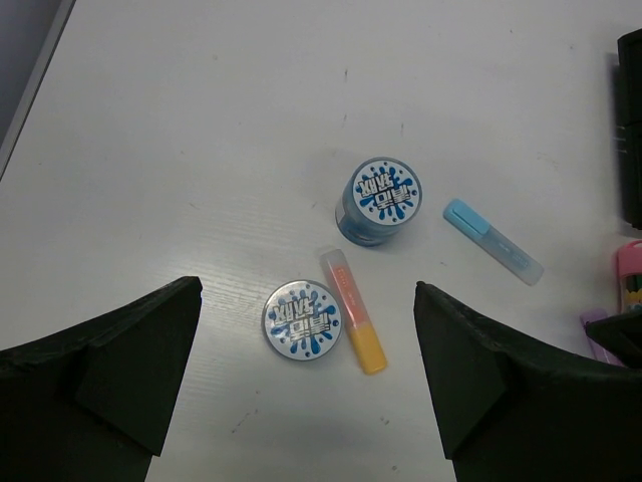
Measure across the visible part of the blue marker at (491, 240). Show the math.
True size ≈ 12.0 cm
Opposite edges: (448, 205), (538, 278)
Apparent size = √((538 − 448)² + (278 − 205)²) = 116 px
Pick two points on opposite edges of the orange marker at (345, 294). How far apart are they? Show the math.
True size ≈ 11.7 cm
Opposite edges: (329, 252), (377, 372)
Apparent size = √((377 − 329)² + (372 − 252)²) = 129 px
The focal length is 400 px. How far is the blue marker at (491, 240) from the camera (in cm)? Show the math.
Depth = focal length × true size / apparent size = 400 × 12.0 / 116 = 41.4 cm
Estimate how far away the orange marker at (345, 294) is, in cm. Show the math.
Depth = focal length × true size / apparent size = 400 × 11.7 / 129 = 36.3 cm
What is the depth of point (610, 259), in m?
0.424
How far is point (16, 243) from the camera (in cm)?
34.8
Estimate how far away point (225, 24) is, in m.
0.430
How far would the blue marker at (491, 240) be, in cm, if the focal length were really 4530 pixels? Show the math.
Depth = focal length × true size / apparent size = 4530 × 12.0 / 116 = 468.6 cm
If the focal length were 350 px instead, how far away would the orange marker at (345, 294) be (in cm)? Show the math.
Depth = focal length × true size / apparent size = 350 × 11.7 / 129 = 31.7 cm
